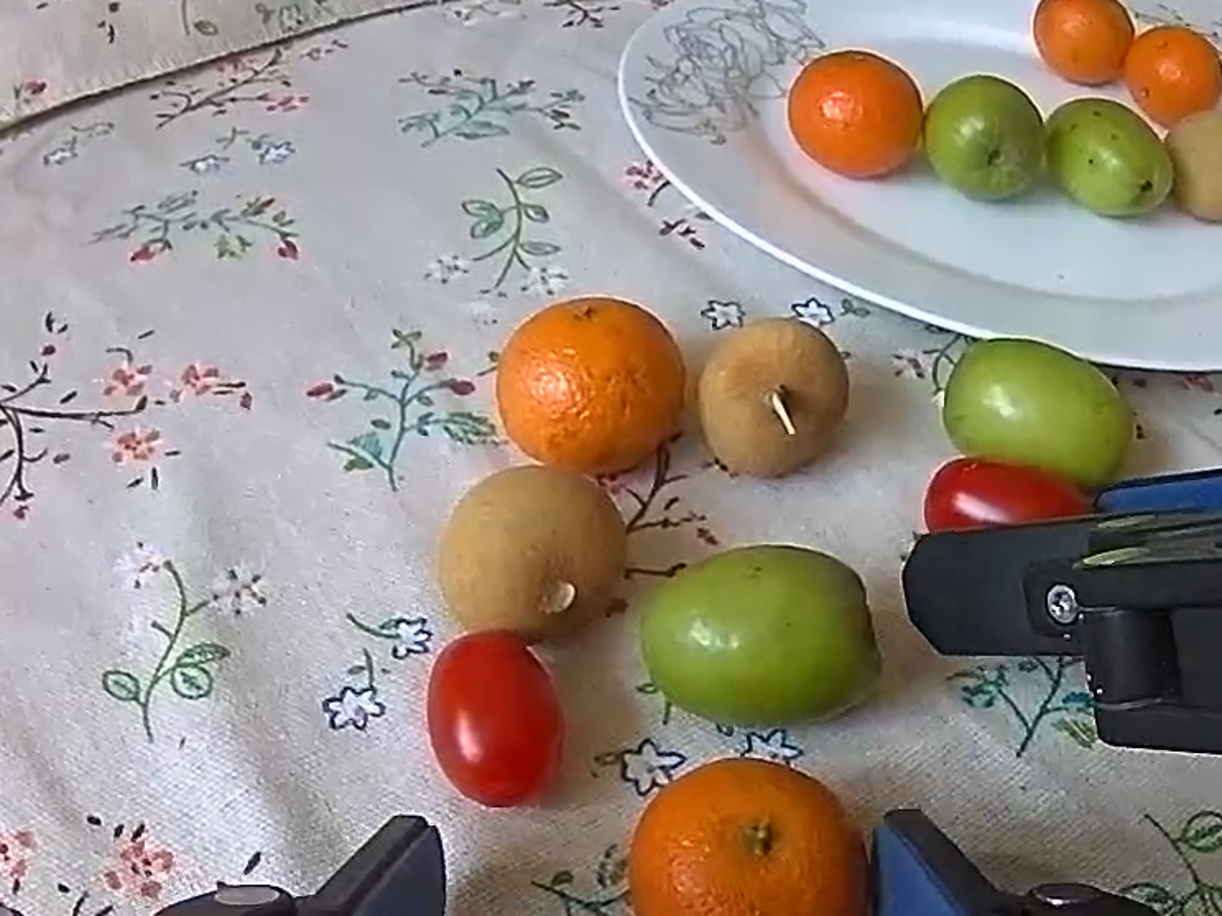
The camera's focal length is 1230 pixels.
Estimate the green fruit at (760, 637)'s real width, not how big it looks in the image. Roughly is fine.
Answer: Just about 3 cm.
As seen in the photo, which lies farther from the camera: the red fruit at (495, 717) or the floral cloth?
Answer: The floral cloth is more distant.
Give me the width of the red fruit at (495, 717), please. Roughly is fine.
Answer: I'd say 2 cm.
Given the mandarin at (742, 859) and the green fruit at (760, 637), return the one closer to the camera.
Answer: The mandarin is closer to the camera.
